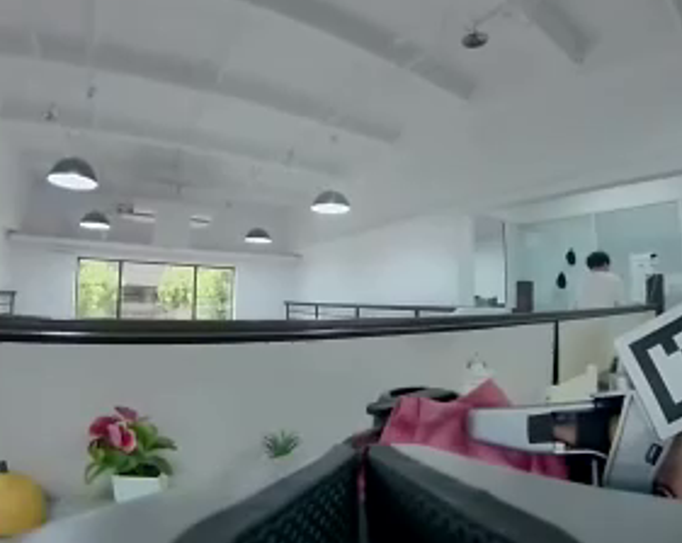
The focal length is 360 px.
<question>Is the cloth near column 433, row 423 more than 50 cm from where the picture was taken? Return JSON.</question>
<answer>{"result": false}</answer>
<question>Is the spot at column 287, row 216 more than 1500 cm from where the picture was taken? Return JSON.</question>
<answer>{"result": false}</answer>
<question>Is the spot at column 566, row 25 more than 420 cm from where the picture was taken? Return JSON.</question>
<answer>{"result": false}</answer>
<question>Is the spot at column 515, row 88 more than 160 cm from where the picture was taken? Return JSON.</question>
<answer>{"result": true}</answer>
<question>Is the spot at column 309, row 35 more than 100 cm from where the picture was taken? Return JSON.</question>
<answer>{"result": true}</answer>
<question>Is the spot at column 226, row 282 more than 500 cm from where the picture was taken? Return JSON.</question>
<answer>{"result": true}</answer>
